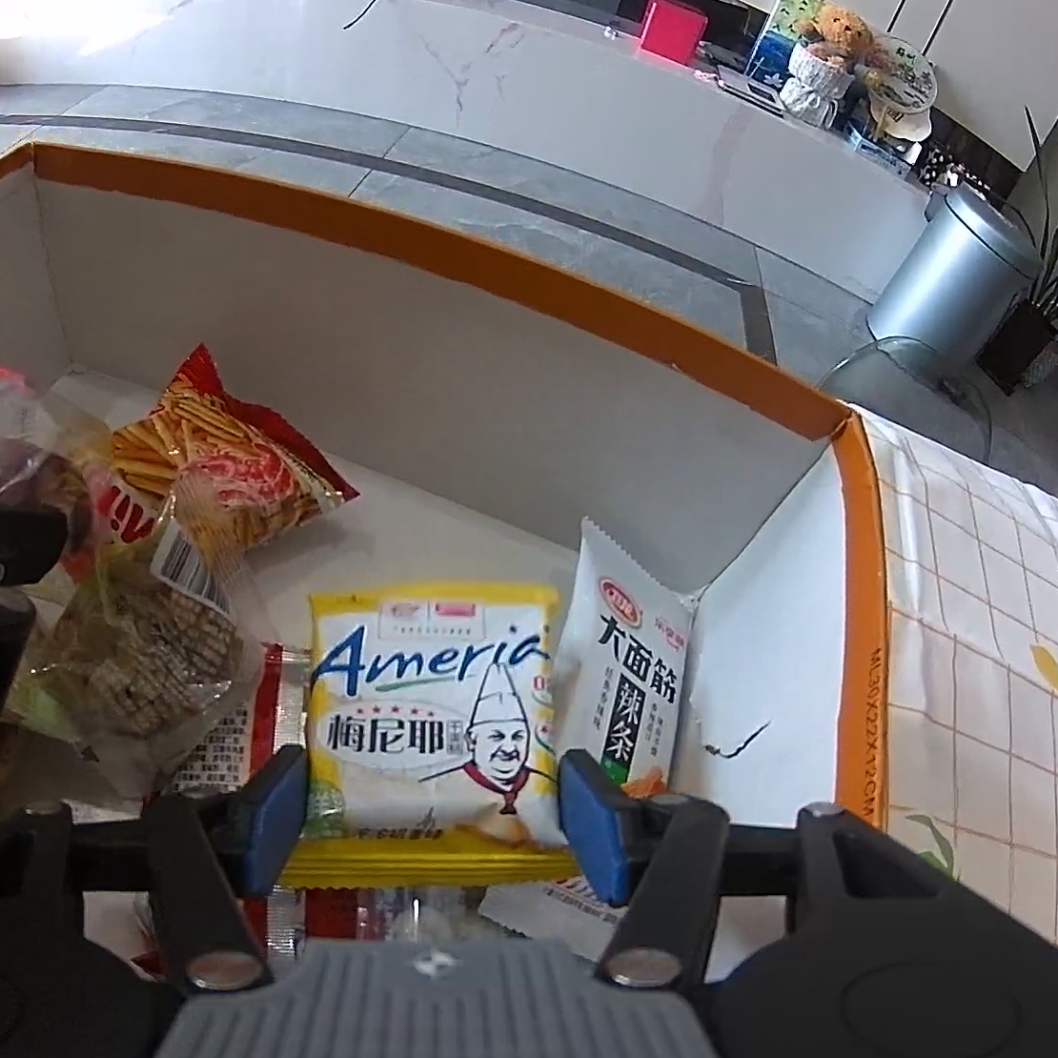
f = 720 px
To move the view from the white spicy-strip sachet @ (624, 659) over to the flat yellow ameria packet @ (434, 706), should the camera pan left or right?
left

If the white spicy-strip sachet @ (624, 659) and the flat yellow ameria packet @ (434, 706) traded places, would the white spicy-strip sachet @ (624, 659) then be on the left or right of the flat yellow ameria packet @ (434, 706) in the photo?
left

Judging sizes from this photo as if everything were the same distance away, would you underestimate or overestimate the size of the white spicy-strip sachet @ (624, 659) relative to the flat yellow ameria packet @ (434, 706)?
underestimate

